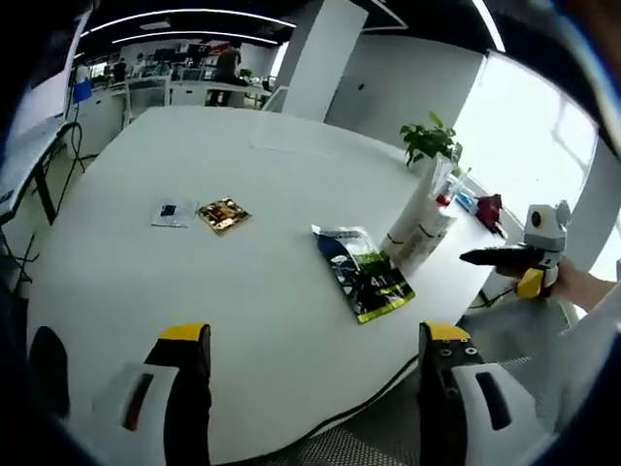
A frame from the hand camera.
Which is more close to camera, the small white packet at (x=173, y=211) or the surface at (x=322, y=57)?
I'd say the small white packet at (x=173, y=211).
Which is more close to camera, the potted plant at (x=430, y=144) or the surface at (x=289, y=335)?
I'd say the surface at (x=289, y=335).
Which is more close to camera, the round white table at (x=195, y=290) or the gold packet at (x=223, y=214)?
I'd say the round white table.
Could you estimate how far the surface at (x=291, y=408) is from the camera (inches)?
Around 5.1 inches.
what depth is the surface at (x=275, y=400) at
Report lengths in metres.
0.132 metres or so.
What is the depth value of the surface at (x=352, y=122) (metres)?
3.043 metres.
